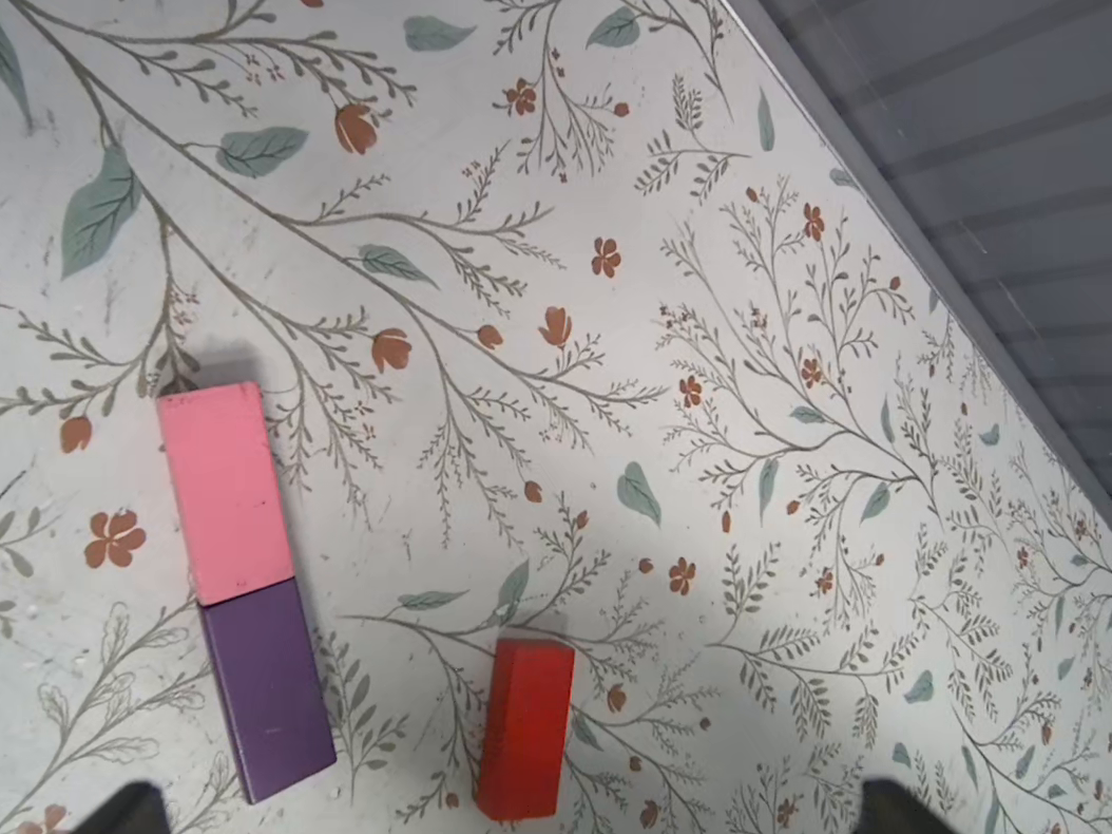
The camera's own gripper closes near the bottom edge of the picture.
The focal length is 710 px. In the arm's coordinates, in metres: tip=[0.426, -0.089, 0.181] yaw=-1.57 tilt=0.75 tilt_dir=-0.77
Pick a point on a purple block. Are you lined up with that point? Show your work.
Purple block: at (267, 692)
Spot straight below the gripper: (249, 610)
Gap right in the image ≈ 0.006 m
Gap up in the image ≈ -0.024 m
Image right, in the arm's axes = (cos(yaw), sin(yaw)) = (cos(-1.57), sin(-1.57)) = (0.001, -1.000)
Image up, in the arm's axes = (-sin(yaw), cos(yaw)) = (1.000, 0.001)
Move = gap right × image right + gap up × image up = 0.006 × (0.001, -1.000) + (-0.024) × (1.000, 0.001) = (-0.024, -0.006) m
Goal = tip + move = (0.426, -0.089) + (-0.024, -0.006) = (0.402, -0.095) m
Length of the move = √((-0.024)² + (-0.006)²) = 0.025 m
Lined up (within 0.02 m)? 0.025 ≥ 0.02, so no
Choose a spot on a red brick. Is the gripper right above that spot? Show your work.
Red brick: at (523, 728)
Spot straight below the gripper: (249, 610)
Gap right in the image ≈ 0.100 m
Gap up in the image ≈ -0.053 m
Image right, in the arm's axes = (cos(yaw), sin(yaw)) = (cos(-1.57), sin(-1.57)) = (0.001, -1.000)
Image up, in the arm's axes = (-sin(yaw), cos(yaw)) = (1.000, 0.001)
Move = gap right × image right + gap up × image up = 0.100 × (0.001, -1.000) + (-0.053) × (1.000, 0.001) = (-0.053, -0.100) m
Goal = tip + move = (0.426, -0.089) + (-0.053, -0.100) = (0.373, -0.189) m
Length of the move = √((-0.053)² + (-0.100)²) = 0.113 m
Lined up (within 0.02 m)? 0.113 ≥ 0.02, so no
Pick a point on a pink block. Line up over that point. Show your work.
Pink block: at (223, 494)
Spot straight below the gripper: (249, 610)
Gap right in the image ≈ -0.008 m
Gap up in the image ≈ 0.034 m
Image right, in the arm's axes = (cos(yaw), sin(yaw)) = (cos(-1.57), sin(-1.57)) = (0.001, -1.000)
Image up, in the arm's axes = (-sin(yaw), cos(yaw)) = (1.000, 0.001)
Move = gap right × image right + gap up × image up = -0.008 × (0.001, -1.000) + 0.034 × (1.000, 0.001) = (0.034, 0.008) m
Goal = tip + move = (0.426, -0.089) + (0.034, 0.008) = (0.460, -0.081) m
Length of the move = √(0.034² + 0.008²) = 0.035 m
Lined up to begin with (within 0.02 m)? 0.035 ≥ 0.02, so no
